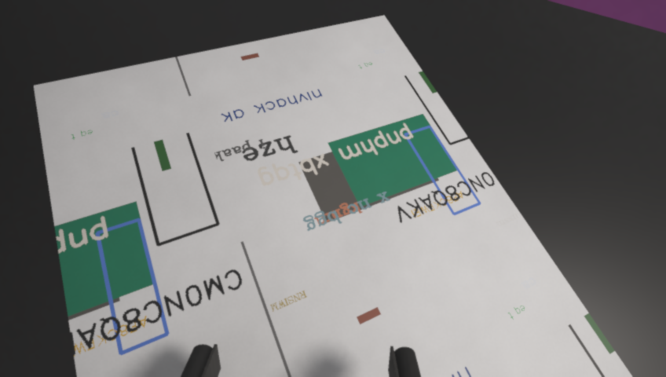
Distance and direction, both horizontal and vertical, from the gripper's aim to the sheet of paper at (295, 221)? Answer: Left by 8 millimetres, up by 24 millimetres.
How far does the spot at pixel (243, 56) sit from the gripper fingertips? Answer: Roughly 167 millimetres.
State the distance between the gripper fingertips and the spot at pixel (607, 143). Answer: Roughly 221 millimetres.
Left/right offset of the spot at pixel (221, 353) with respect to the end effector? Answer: Left by 34 millimetres.
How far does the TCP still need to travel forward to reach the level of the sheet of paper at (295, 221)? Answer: Roughly 57 millimetres.
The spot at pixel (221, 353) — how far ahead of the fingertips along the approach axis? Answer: Roughly 10 millimetres.
